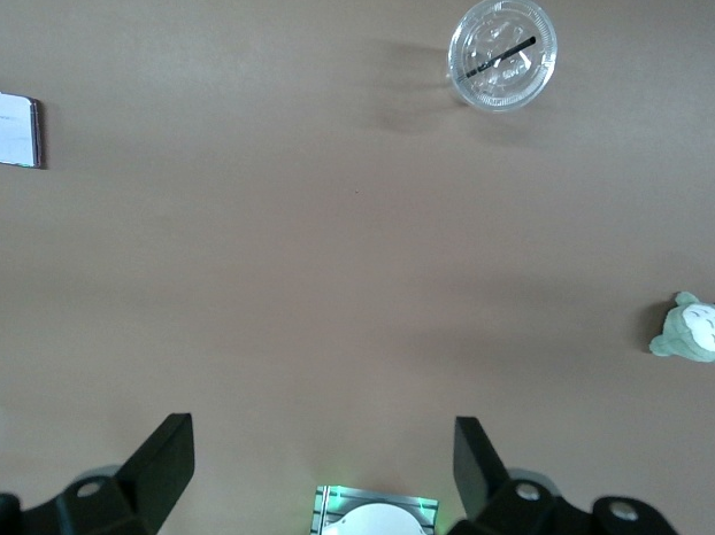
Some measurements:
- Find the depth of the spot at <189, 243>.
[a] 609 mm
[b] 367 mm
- [a]
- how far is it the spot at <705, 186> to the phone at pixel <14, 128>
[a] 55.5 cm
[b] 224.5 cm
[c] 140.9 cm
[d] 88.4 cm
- [d]
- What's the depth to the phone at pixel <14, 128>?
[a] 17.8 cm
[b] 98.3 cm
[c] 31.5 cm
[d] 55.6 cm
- [d]
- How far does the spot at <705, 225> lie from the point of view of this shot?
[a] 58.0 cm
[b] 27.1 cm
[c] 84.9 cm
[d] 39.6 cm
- [a]
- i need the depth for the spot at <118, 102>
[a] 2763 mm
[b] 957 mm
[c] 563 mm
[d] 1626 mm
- [c]
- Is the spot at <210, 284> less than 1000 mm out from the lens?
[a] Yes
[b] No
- [a]
